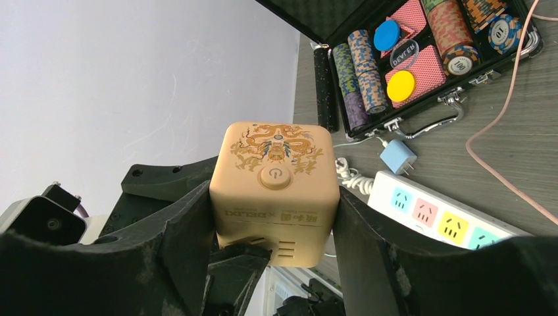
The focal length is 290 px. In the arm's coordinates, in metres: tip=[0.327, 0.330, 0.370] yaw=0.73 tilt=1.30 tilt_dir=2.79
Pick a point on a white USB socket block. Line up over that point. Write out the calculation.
White USB socket block: at (431, 213)
Going straight down, the gripper lands at: (542, 195)
Gap right in the image ≈ -0.115 m
Gap up in the image ≈ -0.026 m
Image right, in the arm's axes = (cos(yaw), sin(yaw)) = (cos(0.73), sin(0.73)) = (0.745, 0.667)
Image up, in the arm's axes = (-sin(yaw), cos(yaw)) = (-0.667, 0.745)
Move = gap right · image right + gap up · image up = -0.115 · (0.745, 0.667) + (-0.026) · (-0.667, 0.745) = (-0.068, -0.096) m
New position = tip + move = (0.327, 0.330) + (-0.068, -0.096) = (0.259, 0.234) m
Length of the move = √((-0.068)² + (-0.096)²) = 0.118 m
Lined up before moving (within 0.02 m)? 0.118 ≥ 0.02, so no
